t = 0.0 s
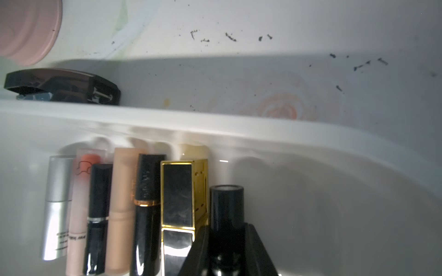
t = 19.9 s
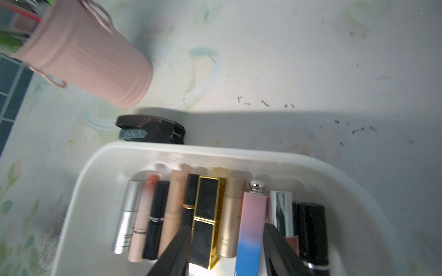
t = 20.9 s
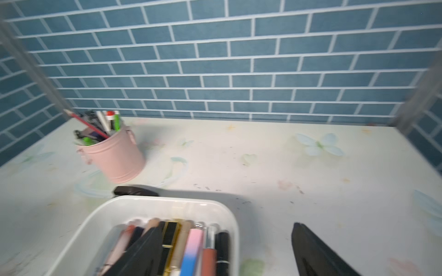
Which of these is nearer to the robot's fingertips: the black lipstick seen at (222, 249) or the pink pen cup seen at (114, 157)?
black lipstick
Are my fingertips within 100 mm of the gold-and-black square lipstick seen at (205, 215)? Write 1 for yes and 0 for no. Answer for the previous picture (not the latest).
1
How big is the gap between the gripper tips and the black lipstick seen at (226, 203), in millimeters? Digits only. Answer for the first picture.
27
